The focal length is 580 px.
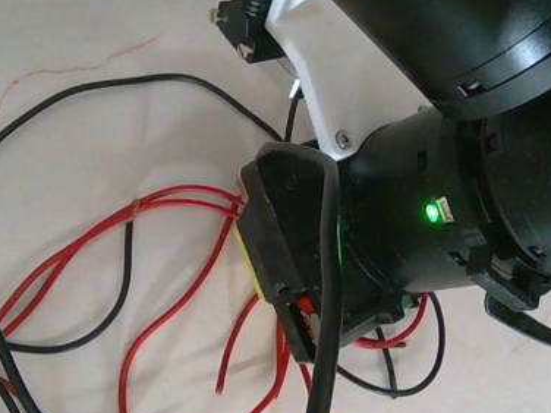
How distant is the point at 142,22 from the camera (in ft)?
0.968

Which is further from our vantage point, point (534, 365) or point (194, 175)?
point (534, 365)

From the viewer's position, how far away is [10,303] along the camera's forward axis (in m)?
0.245

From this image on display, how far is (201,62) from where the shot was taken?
0.299 metres

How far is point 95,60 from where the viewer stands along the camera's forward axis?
28.3 centimetres

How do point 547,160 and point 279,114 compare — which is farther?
point 279,114

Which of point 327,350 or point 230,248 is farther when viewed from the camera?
point 230,248

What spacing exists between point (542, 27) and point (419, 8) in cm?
2.1

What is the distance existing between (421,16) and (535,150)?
44 millimetres

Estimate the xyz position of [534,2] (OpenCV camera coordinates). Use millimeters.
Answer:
(42, -33, 93)

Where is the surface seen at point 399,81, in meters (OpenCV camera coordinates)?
(0.040, -0.040, 0.187)

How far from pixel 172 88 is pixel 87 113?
0.043 metres

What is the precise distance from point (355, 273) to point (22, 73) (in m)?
0.186

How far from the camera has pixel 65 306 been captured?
0.253 m

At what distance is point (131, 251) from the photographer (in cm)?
26.5

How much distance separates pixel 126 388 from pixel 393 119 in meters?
0.163

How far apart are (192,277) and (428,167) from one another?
151 mm

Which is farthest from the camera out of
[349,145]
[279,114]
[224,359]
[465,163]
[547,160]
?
[279,114]

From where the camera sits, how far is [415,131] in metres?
0.159

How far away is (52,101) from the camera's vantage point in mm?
271

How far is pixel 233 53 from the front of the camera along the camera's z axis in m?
0.306

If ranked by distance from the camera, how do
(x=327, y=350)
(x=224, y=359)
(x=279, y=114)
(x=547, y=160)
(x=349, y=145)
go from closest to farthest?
(x=327, y=350) < (x=547, y=160) < (x=349, y=145) < (x=224, y=359) < (x=279, y=114)

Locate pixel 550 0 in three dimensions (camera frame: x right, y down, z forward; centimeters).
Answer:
(4.4, -3.3, 9.3)
